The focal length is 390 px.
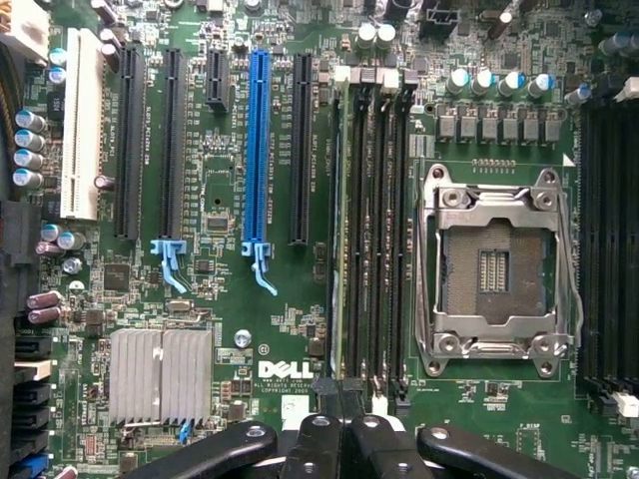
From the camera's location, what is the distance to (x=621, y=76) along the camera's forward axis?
0.181 m

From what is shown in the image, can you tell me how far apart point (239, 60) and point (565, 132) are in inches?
6.58

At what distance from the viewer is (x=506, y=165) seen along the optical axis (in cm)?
19.5

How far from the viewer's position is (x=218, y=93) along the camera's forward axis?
0.598ft

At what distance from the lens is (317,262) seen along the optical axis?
0.628 ft

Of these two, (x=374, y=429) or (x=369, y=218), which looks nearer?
(x=374, y=429)

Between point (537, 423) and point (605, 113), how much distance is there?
0.517 feet

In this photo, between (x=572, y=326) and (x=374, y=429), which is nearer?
(x=374, y=429)

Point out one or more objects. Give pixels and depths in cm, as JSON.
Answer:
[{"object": "motherboard", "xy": [250, 329], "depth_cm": 19.0}, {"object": "CPU socket", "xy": [495, 270], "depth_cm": 19.2}]

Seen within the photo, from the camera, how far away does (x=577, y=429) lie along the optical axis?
194mm

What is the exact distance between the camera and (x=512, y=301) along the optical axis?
19.1 centimetres

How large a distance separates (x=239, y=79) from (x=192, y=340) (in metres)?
0.129

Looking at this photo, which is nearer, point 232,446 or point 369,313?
point 232,446

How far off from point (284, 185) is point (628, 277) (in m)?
0.175

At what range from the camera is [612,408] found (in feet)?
0.589

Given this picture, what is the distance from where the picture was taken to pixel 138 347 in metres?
0.180

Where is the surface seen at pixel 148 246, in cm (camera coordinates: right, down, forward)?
(-8.2, 0.1, 19.0)

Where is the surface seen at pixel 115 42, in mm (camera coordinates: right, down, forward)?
(-96, -95, 183)
